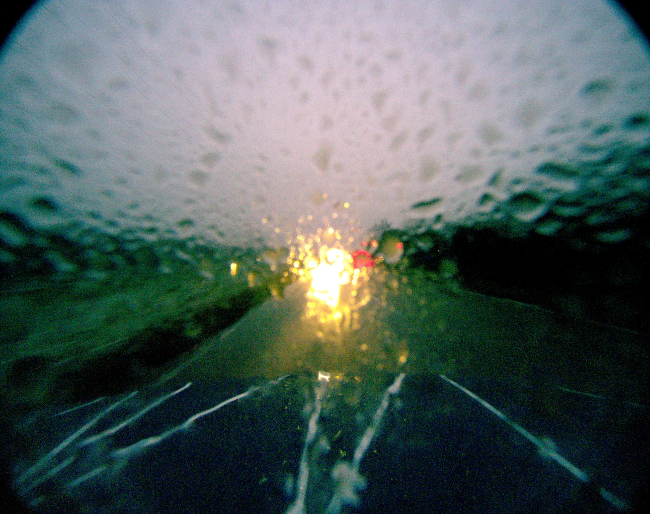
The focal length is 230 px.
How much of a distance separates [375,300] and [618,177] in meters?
9.86

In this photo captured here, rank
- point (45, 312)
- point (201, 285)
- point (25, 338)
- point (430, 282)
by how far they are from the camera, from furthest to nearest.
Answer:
1. point (201, 285)
2. point (45, 312)
3. point (25, 338)
4. point (430, 282)

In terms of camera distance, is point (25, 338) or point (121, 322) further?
point (121, 322)

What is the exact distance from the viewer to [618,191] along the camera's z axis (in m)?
9.05

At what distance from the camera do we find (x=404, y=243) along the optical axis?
32087mm

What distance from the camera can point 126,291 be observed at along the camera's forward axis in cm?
3828

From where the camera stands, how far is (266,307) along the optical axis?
8.09m

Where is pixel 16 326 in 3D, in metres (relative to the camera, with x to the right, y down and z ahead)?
(-25.23, 5.43, 18.60)

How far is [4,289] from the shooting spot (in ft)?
134

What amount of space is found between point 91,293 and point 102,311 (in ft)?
63.5

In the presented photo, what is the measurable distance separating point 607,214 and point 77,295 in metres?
55.1

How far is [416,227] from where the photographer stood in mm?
29508

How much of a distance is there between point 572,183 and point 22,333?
3525 centimetres

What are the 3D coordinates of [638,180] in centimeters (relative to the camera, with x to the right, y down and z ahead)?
(1262, -319, 924)

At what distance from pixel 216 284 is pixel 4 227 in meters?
74.0

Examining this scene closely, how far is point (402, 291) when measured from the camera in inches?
410

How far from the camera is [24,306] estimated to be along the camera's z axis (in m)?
26.8

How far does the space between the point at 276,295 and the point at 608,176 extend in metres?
15.6

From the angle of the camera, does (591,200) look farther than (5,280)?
No

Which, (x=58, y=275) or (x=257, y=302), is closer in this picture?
(x=257, y=302)

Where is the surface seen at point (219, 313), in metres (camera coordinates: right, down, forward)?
(-3.35, 1.68, 7.16)

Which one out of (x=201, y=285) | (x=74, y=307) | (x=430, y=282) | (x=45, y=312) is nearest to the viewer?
(x=430, y=282)

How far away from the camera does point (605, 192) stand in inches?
386
